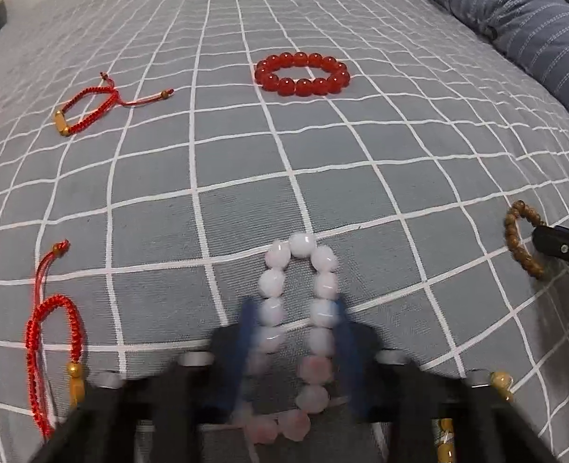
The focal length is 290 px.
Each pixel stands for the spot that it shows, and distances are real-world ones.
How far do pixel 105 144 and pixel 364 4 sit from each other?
562 mm

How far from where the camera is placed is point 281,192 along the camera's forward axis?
142mm

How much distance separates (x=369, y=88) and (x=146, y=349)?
0.779ft

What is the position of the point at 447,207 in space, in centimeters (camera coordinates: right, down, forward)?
(9.4, -1.5, 14.9)

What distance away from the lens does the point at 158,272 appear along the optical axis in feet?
0.392

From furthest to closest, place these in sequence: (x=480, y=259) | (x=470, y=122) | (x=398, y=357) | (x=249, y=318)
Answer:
(x=470, y=122), (x=480, y=259), (x=249, y=318), (x=398, y=357)

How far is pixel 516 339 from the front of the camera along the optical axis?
110mm

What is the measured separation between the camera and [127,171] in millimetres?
147

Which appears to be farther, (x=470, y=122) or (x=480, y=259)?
(x=470, y=122)

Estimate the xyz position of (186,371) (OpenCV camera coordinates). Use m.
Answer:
(-0.028, 0.040, 0.072)

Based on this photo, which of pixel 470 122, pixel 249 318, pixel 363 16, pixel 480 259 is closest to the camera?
pixel 249 318

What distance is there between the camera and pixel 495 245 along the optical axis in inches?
5.50

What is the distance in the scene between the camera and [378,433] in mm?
89

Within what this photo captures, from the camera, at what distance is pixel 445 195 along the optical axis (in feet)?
0.504

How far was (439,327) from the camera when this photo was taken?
114mm

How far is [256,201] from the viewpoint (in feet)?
0.456

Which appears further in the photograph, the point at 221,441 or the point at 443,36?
the point at 443,36

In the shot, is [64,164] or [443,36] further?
[443,36]

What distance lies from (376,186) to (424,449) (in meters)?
0.130

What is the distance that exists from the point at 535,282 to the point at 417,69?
9.49 inches

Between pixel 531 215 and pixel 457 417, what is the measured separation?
17.1 cm

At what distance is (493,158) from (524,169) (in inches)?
1.63

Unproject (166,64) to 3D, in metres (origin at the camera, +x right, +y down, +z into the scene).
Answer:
(-0.114, -0.160, 0.228)
